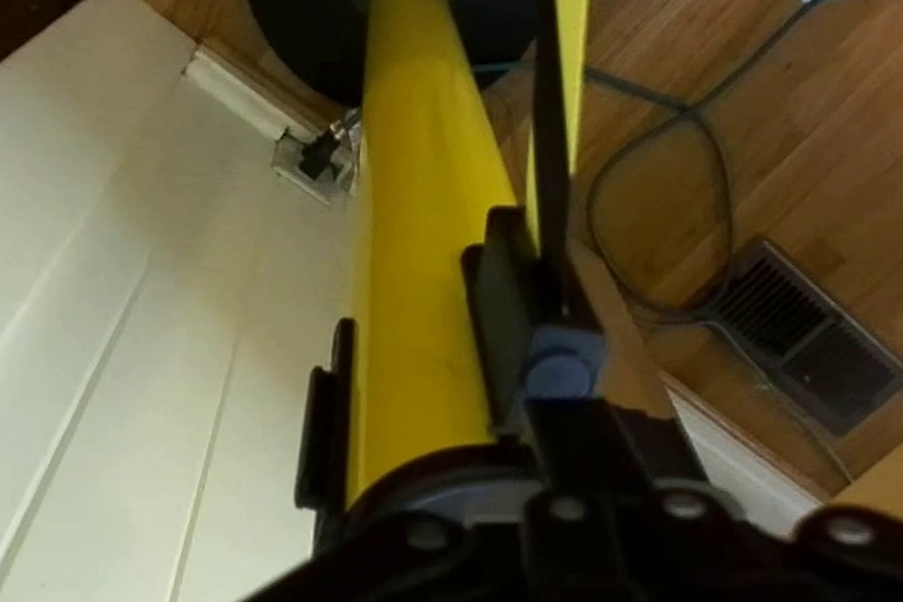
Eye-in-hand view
how far away is the vent from the camera in this shot
Give it in meters. Just the number.
1.38

Tell me how wide the vent is. Give it in meters. Just the number.
0.13

